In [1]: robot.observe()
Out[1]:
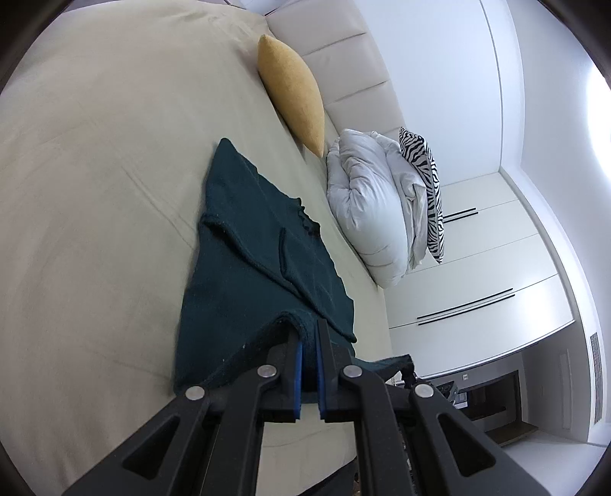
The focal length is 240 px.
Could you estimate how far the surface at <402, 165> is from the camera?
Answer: 0.75 m
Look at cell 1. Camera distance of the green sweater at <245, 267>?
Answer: 0.26 m
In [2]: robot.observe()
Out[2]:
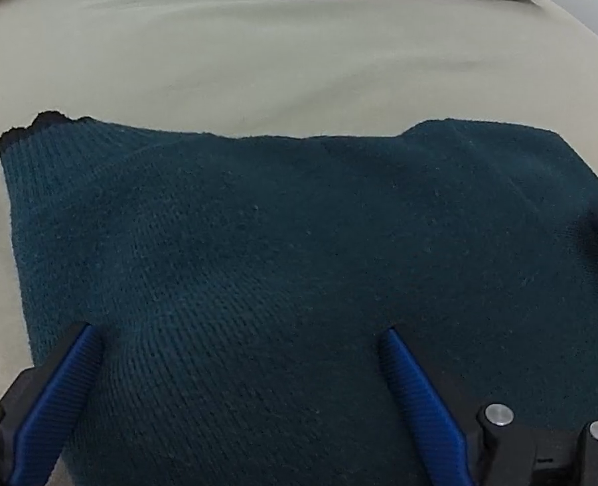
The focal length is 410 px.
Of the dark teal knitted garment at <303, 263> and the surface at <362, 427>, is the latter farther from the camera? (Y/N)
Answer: N
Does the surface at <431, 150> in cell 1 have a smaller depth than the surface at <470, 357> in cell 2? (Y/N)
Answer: N
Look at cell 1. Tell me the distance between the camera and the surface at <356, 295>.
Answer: 0.73 m
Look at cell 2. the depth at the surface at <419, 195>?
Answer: 0.14 m
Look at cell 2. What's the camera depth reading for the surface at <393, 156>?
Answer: 0.15 m
